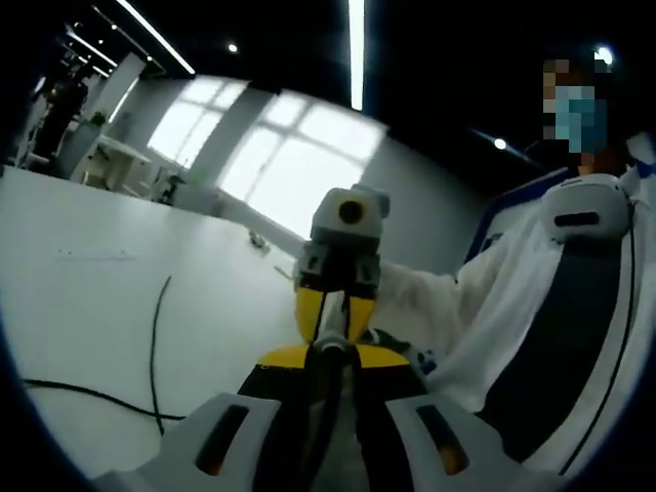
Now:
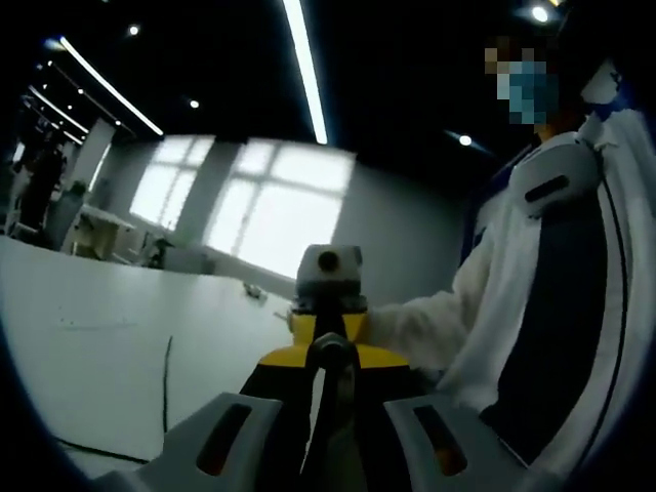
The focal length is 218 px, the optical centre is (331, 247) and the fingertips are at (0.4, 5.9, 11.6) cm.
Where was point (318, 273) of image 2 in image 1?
[337, 221]
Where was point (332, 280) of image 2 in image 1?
[351, 232]
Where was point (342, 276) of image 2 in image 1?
[362, 231]
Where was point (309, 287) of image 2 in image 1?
[324, 235]
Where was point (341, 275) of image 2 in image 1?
[362, 229]
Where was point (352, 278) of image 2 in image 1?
[372, 235]
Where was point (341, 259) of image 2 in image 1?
[365, 211]
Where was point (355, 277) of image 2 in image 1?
[375, 234]
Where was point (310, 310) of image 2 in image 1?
[318, 273]
